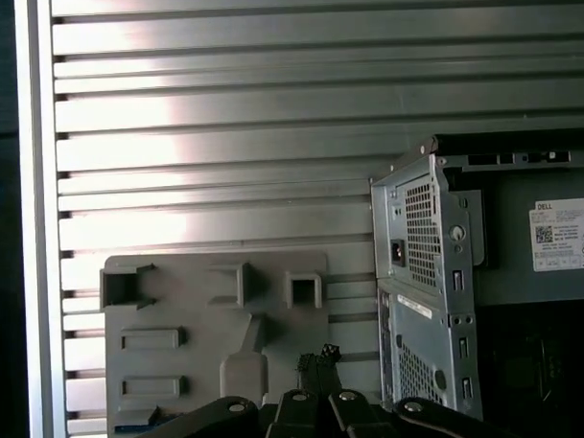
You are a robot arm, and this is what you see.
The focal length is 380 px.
- The spot at x=12, y=378 further away than the spot at x=425, y=216?
= Yes
- quick q: the spot at x=302, y=176 under 750 mm from the cam?
= Yes
- Distance, the spot at x=302, y=176 to the spot at x=425, y=216, in millimetres? A rough figure will do. Digits only.
= 143
- Determine whether the spot at x=11, y=415 or the spot at x=271, y=329 is closer to the camera.
= spot at x=271, y=329
- Camera distance of the spot at x=63, y=25, in millimetres? A rough figure will do. Digits only.
= 385
